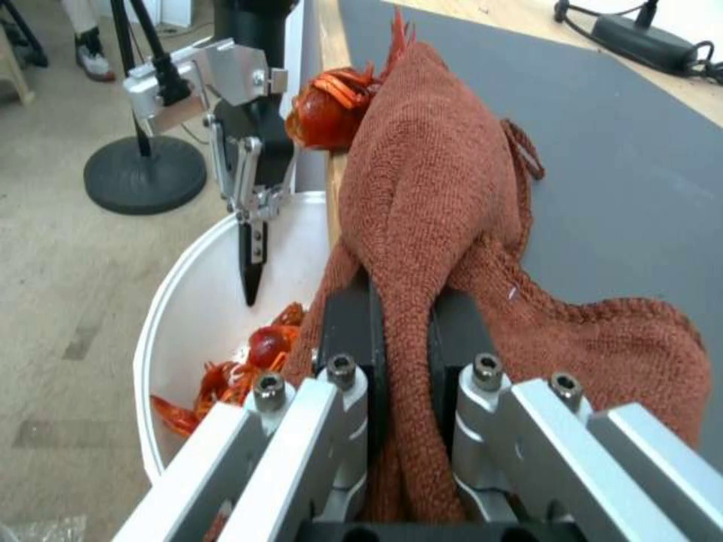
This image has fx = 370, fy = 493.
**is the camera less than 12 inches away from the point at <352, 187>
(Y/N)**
Y

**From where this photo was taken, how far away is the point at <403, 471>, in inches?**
3.7 inches

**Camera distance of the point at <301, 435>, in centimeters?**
6.8 centimeters

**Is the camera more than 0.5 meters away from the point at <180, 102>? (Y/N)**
N

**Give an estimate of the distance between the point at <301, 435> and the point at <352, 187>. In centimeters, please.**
8.0 centimeters

